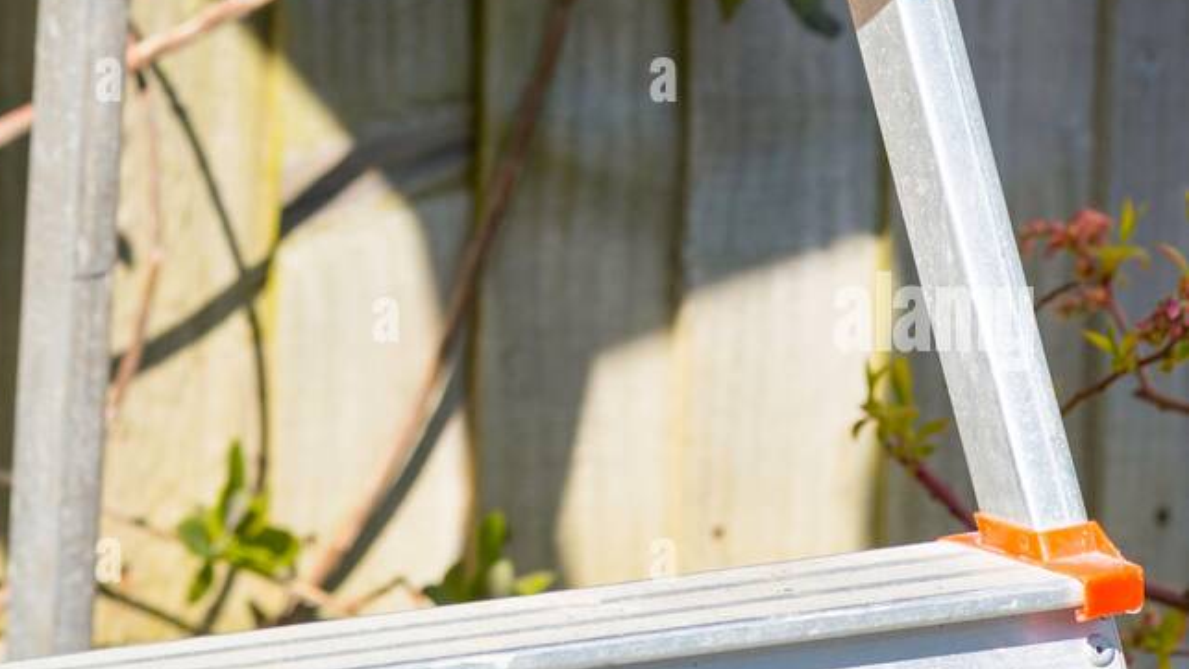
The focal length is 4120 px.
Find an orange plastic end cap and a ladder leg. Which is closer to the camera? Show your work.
Orange plastic end cap: at (1069, 559), depth ~ 126.7 cm
Ladder leg: at (61, 453), depth ~ 170.0 cm
Compare the depths: 126.7 < 170.0
Answer: orange plastic end cap
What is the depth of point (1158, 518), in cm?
195.7
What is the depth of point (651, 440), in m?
1.917
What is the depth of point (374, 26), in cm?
188.7
